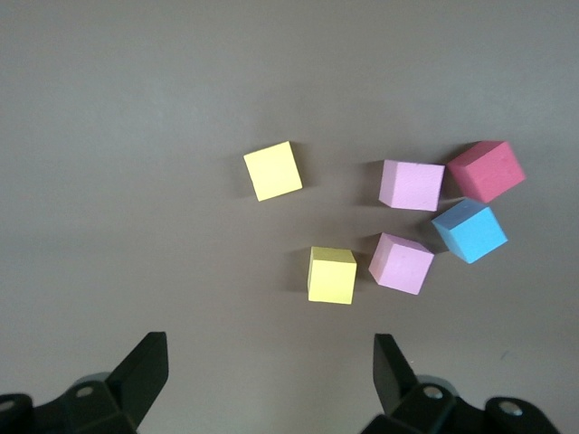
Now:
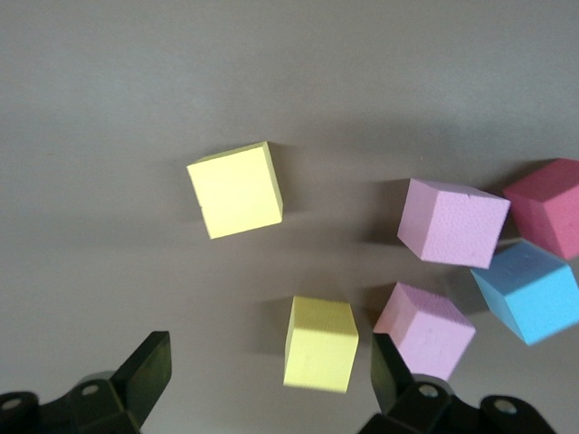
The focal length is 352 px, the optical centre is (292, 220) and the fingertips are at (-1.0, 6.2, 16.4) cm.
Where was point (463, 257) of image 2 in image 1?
[418, 204]
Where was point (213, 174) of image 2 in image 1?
[259, 161]
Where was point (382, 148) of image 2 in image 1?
[364, 141]
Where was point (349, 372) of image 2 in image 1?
[352, 290]
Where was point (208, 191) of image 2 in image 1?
[256, 171]
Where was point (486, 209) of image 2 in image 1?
[429, 172]
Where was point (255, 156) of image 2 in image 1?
[284, 148]
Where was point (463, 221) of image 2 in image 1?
[415, 180]
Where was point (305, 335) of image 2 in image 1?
[321, 264]
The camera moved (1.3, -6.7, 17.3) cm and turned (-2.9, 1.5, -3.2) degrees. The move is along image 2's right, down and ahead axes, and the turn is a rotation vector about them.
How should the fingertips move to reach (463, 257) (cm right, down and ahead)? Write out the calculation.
In image 1: (418, 204)
Lens distortion: small
Without the rotation = (418, 204) rotated by (2.9, -1.5, 3.2) degrees = (409, 193)
Shift in y = 193 - 257 = -64 px
Pixels from centre = 193 - 220 = -27 px
Depth = (focal length × move down - pixels from centre × move ahead) / shift = (352 × (-6.7) - (-27) × 17.3) / (-64) = (-2358.4 - (-467.1)) / (-64) = -1891.3 / (-64) = 29.6 cm
Right of the camera ≈ 14.5 cm
Down from the camera ≈ 3.1 cm
From the fingertips = (right, down, depth) - fingertips = (14.5, 3.1, 29.6) - (-1.0, 6.2, 16.4) = (15.5, -3.1, 13.2) cm
Between the fingers? no
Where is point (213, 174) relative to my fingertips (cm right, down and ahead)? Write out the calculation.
In image 1: (259, 161)
Lens distortion: small
Without the rotation = (259, 161) rotated by (2.9, -1.5, 3.2) degrees = (253, 140)
Shift in x = 253 - 213 = 40 px
Pixels from centre = 253 - 292 = -39 px
Depth = (focal length × move right - pixels from centre × move ahead) / shift = (352 × 1.3 - (-39) × 17.3) / 40 = (457.6 - (-674.7)) / 40 = 1132.3 / 40 = 28.3 cm
Right of the camera = (x - centre x) × depth / focal length = (213 - 292) × 28.3 / 352 = -6.4 cm
Down from the camera = (y - centre y) × depth / focal length = (174 - 220) × 28.3 / 352 = -3.7 cm
From the fingertips = (right, down, depth) - fingertips = (-6.4, -3.7, 28.3) - (-1.0, 6.2, 16.4) = (-5.4, -9.9, 11.9) cm
Between the fingers? no
